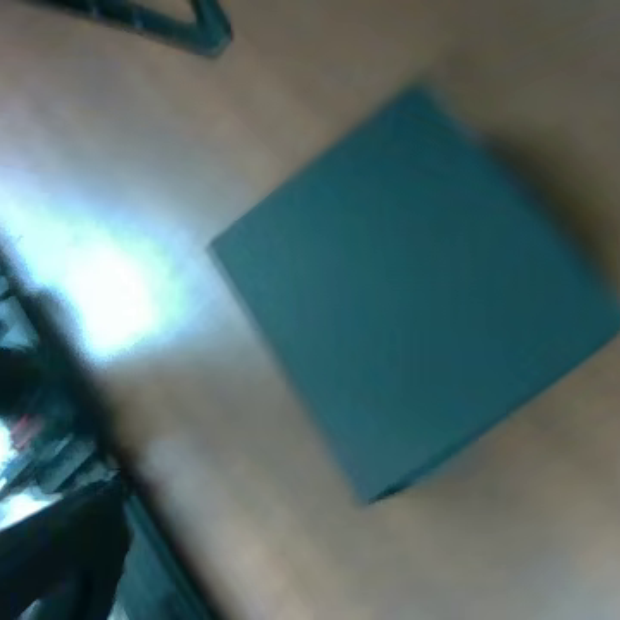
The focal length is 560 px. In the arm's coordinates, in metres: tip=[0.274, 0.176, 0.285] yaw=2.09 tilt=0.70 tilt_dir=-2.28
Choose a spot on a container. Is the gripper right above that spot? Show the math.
Container: pixel (414, 285)
Where the gripper would land: (515, 456)
Gap right in the picture ≈ -0.049 m
Gap up in the picture ≈ 0.101 m
Picture right, in the arm's axes = (cos(yaw), sin(yaw)) = (cos(2.09), sin(2.09)) = (-0.496, 0.868)
Picture up, in the arm's axes = (-sin(yaw), cos(yaw)) = (-0.868, -0.496)
Move = gap right × picture right + gap up × picture up = -0.049 × (-0.496, 0.868) + 0.101 × (-0.868, -0.496) = (-0.063, -0.093) m
Target = tip + move = (0.274, 0.176) + (-0.063, -0.093) = (0.211, 0.083) m
Distance to move = √((-0.063)² + (-0.093)²) = 0.112 m
Lined up (within 0.02 m)? 0.112 ≥ 0.02, so no
